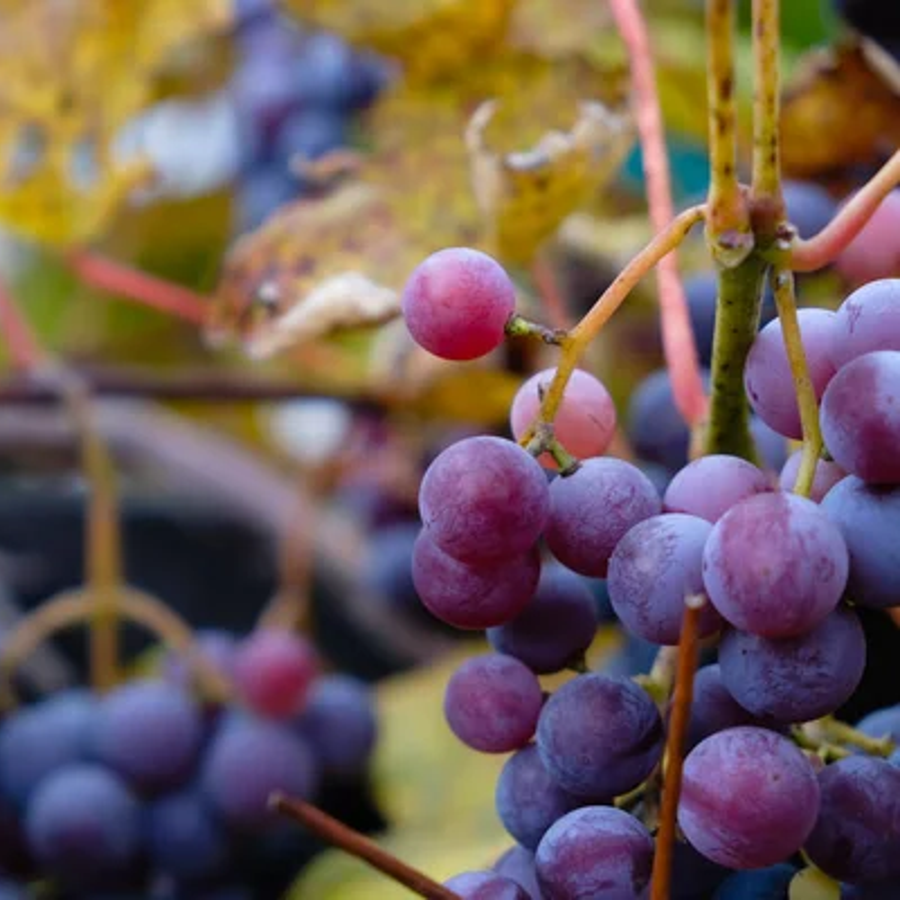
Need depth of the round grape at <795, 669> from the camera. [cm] Around 24.4 centimetres.
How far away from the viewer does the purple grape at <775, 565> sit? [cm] Around 23.6 centimetres.
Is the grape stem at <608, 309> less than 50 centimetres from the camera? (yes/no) Yes.
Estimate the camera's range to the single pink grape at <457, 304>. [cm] Around 25.7 centimetres.
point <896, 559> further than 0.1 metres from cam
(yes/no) Yes.
